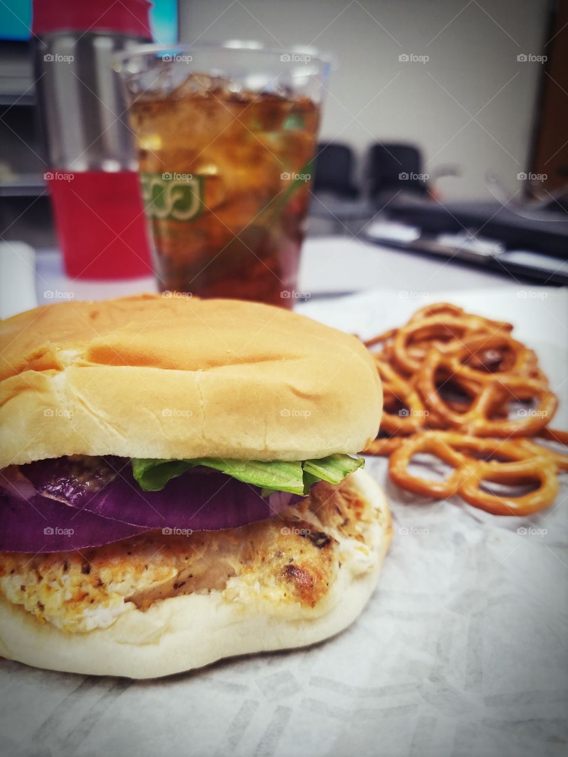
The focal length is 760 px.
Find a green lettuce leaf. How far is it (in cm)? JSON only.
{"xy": [250, 472], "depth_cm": 22.1}
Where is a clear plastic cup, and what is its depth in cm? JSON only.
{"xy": [225, 162], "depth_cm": 32.2}
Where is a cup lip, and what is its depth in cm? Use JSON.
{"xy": [222, 45], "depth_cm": 30.4}
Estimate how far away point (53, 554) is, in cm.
22.9
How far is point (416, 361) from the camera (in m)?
0.34
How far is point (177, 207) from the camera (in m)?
0.33
